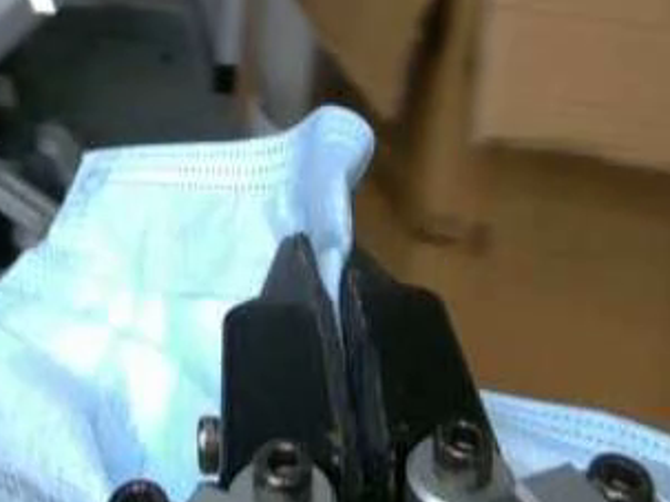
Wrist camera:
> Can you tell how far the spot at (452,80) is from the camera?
Roughly 601 mm
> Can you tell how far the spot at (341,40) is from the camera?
Roughly 722 mm
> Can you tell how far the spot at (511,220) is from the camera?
Roughly 649 mm
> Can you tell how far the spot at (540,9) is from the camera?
Roughly 557 mm
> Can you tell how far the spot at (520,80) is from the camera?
Roughly 556 mm
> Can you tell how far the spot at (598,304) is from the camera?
Roughly 693 mm
